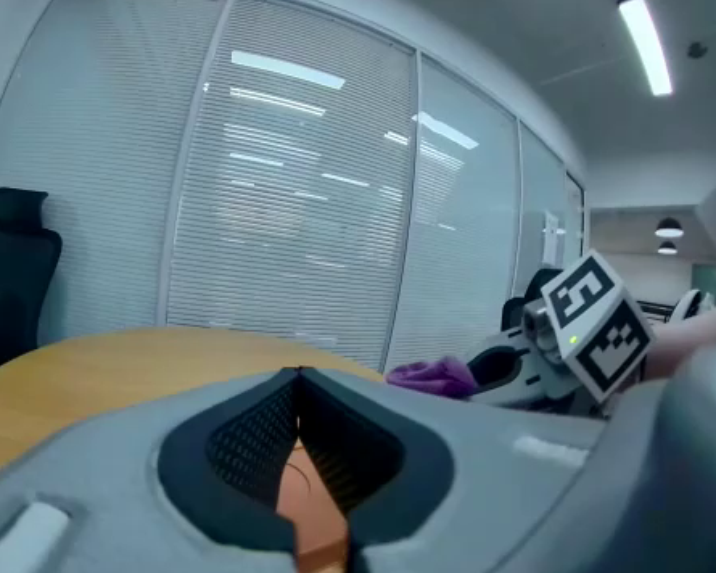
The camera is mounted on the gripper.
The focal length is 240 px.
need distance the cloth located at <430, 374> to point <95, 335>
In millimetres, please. 855 mm
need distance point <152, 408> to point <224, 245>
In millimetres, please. 964 mm
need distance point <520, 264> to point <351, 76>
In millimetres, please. 1837 mm
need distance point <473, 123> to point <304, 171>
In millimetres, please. 1315 mm
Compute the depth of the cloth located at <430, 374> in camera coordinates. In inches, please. 8.6 in
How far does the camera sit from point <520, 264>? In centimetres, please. 188.3 cm
